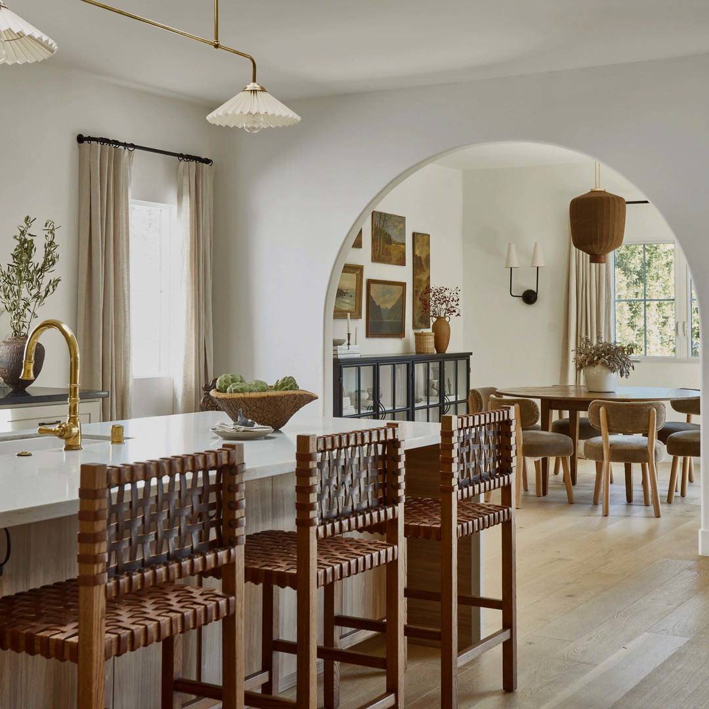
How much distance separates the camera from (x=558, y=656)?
334 centimetres

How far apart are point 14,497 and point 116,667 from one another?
780 mm

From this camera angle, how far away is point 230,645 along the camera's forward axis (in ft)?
6.57

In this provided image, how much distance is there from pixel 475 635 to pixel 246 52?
318cm

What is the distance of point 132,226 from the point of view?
5695mm

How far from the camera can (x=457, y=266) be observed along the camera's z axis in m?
8.76

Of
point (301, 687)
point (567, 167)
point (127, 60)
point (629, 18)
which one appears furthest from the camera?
point (567, 167)

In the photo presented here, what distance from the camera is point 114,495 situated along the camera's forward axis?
6.22 feet

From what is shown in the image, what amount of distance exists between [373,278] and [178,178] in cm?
211

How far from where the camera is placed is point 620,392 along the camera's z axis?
699 cm

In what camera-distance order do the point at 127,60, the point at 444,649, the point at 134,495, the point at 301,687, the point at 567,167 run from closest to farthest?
1. the point at 134,495
2. the point at 301,687
3. the point at 444,649
4. the point at 127,60
5. the point at 567,167

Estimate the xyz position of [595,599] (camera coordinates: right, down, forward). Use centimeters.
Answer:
(110, 112, 408)

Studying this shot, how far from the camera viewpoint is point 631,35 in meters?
4.46

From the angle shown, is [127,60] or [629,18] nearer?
[629,18]

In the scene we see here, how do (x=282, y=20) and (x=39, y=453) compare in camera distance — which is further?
(x=282, y=20)

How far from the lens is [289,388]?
3045 millimetres

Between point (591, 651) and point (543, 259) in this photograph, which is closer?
point (591, 651)

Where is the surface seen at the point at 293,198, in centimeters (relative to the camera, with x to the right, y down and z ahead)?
(-41, -104, 593)

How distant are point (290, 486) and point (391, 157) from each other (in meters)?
3.09

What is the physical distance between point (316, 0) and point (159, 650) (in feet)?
9.37

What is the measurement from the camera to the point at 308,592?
7.27 feet

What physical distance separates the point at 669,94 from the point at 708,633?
9.28 ft

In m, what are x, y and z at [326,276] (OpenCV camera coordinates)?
(-0.18, -0.51, 5.82)
